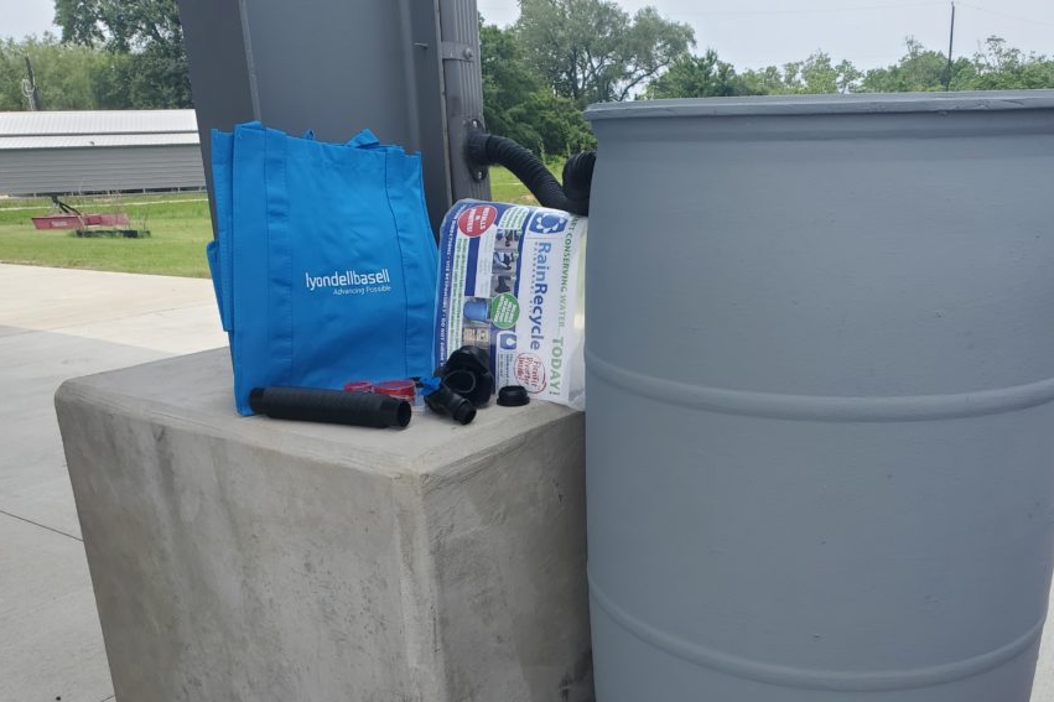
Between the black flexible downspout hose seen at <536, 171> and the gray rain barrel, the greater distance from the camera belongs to the black flexible downspout hose.
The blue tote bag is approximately 0.30 m in width.
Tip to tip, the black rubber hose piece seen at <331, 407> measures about 0.21 m.
